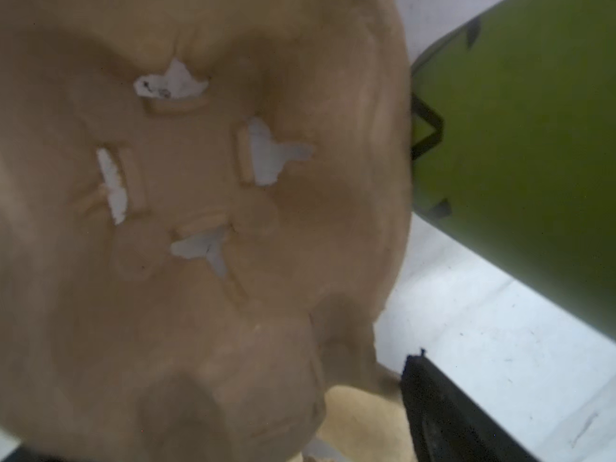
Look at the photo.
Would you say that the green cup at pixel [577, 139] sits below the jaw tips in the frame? no
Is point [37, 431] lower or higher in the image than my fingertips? lower
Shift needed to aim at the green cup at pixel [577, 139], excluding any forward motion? right 4.3cm; up 7.5cm
